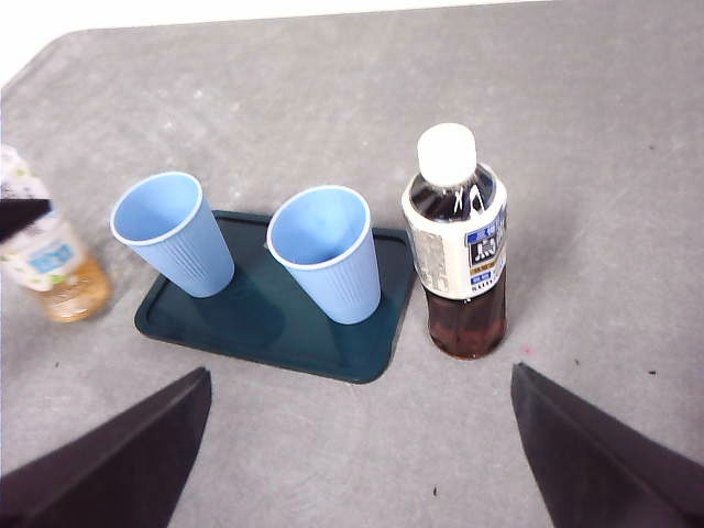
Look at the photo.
How far does the hand need to go straight ahead to be even with the tray at pixel <276, 331>?
a: 0.30 meters
b: 0.21 meters
a
From the wrist camera view, is the tray at pixel <276, 331> on the gripper's left side?
a: Yes
b: No
a
